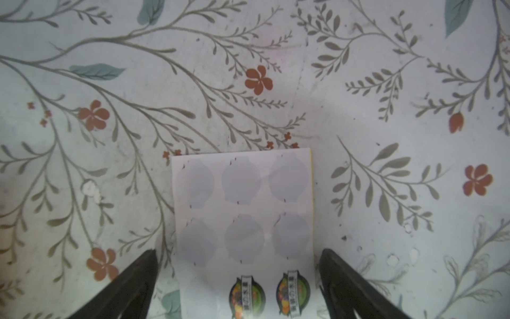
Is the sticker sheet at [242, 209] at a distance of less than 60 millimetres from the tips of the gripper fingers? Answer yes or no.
yes
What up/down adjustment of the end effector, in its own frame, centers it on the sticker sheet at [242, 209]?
up by 22 millimetres
